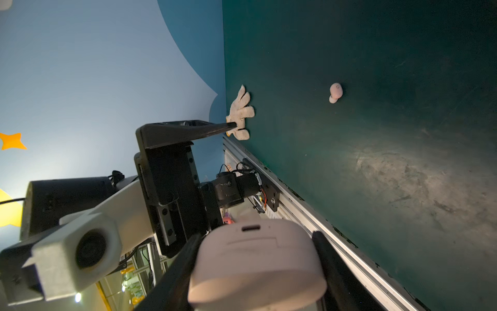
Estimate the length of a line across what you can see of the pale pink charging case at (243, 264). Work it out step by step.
Real size ~ 5.1 cm
Edges: (194, 264), (321, 264)
Size in the image = 321 - 194 = 127 px
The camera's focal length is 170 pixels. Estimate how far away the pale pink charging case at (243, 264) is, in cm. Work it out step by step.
Depth = focal length * real size / size in the image = 170 * 5.1 / 127 = 6.8 cm
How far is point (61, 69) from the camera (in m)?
0.484
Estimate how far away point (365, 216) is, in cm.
26.0
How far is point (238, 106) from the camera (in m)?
0.558
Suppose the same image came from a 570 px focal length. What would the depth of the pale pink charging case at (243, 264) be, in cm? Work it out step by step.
Depth = focal length * real size / size in the image = 570 * 5.1 / 127 = 22.9 cm
